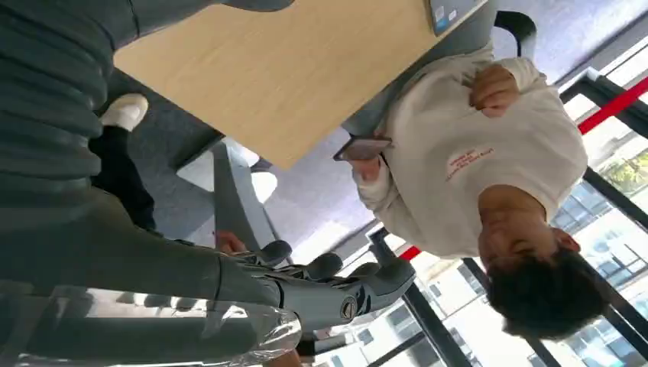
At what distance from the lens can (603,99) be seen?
9.066ft

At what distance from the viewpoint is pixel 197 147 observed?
1437 millimetres

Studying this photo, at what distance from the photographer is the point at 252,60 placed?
445mm

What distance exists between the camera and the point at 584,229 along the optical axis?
2.685 m

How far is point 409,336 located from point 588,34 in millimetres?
2984

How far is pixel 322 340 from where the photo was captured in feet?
3.533

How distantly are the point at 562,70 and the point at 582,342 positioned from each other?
2.240m

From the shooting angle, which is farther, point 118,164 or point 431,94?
point 118,164

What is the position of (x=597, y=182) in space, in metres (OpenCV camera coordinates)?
(2.264, -0.029, 2.709)

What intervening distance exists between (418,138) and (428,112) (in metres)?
0.065

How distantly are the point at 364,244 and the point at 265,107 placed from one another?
9.795ft

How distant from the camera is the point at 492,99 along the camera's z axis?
0.715m

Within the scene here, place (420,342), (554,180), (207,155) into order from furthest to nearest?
1. (420,342)
2. (207,155)
3. (554,180)

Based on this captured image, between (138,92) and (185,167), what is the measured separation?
1.358ft

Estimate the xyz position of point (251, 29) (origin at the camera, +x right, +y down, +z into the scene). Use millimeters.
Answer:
(-92, -195, 411)

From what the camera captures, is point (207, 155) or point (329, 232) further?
point (329, 232)

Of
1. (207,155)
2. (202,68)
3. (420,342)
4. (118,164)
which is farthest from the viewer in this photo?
(420,342)

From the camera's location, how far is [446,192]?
778mm

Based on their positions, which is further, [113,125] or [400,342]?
[400,342]

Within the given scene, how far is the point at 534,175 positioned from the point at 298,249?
236.7 centimetres

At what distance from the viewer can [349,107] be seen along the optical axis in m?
0.626

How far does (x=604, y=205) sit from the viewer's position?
2.673 metres

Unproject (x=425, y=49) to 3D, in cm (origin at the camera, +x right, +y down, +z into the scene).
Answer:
(18.8, -25.6, 61.6)
